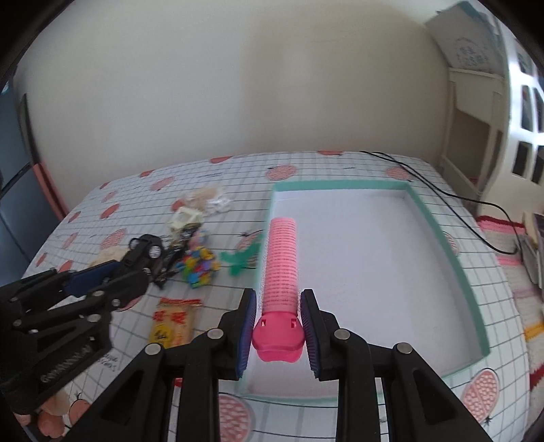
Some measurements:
Query: Could you figure out which of the teal tray @ 391,277 and the pink hair roller @ 281,269 is farther away?
Result: the teal tray
Query: distance from camera to the colourful block toy @ 199,267?
Result: 8.6 inches
Query: What's the 3D distance the pink hair roller @ 281,269 to the spot at 363,308?
Result: 4.4 inches
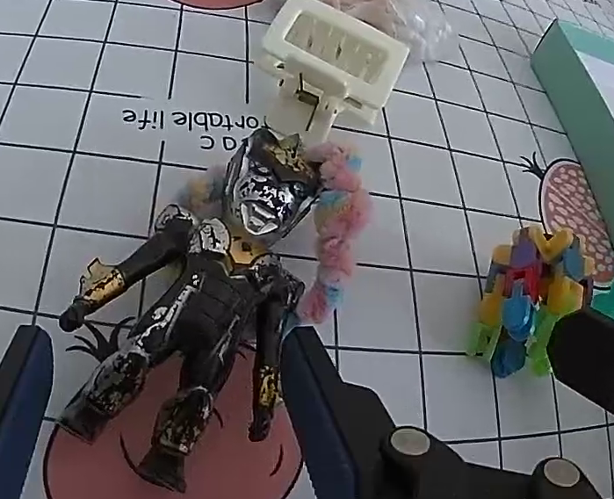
Query: Could you figure out which of the spot at 31,98 and the spot at 198,364 is farther away?
Result: the spot at 31,98
Query: distance from camera to the spot at 19,109?
Result: 6.5 inches
Query: What's the 3D distance the spot at 31,98 to the spot at 42,125?
Result: 0.6 inches
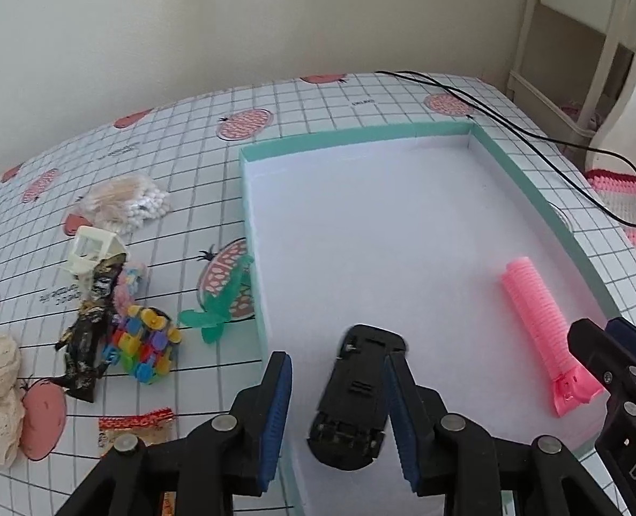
Query: Could you figure out which of the colourful block cube @ 146,343 and the shallow teal-rimmed box @ 251,209 is farther away?
Result: the shallow teal-rimmed box
Query: distance from camera to the snack packet @ 137,426?
Result: 5.8 inches
Query: What's the 3D distance the green plastic plane @ 218,309 to the shallow teal-rimmed box @ 251,209?
Result: 3.2 inches
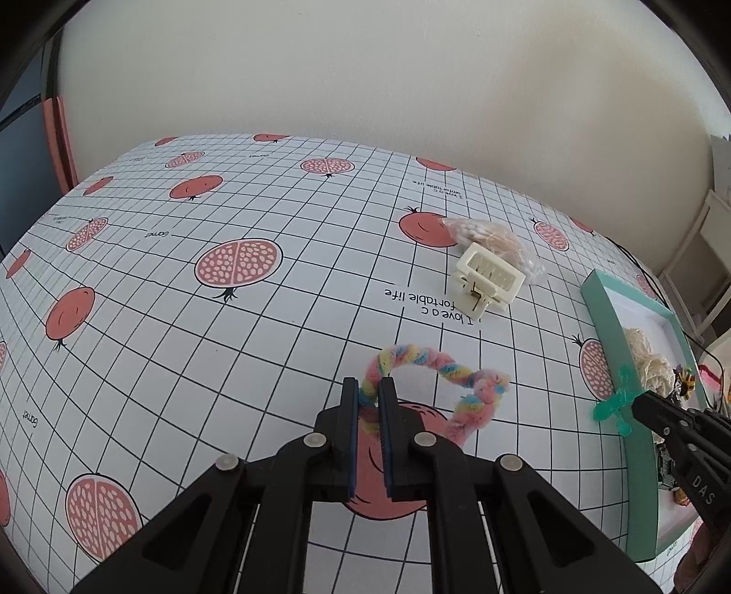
Query: Could you figure out which of the tablecloth @ 229,366 and the spot at 332,505 is farther away?
Result: the tablecloth @ 229,366
Query: distance from camera to the spot at 548,337?
Result: 7.7 inches
Query: What's the 3D distance the spot at 401,194 to the tablecloth @ 229,366?
Result: 10.3 inches
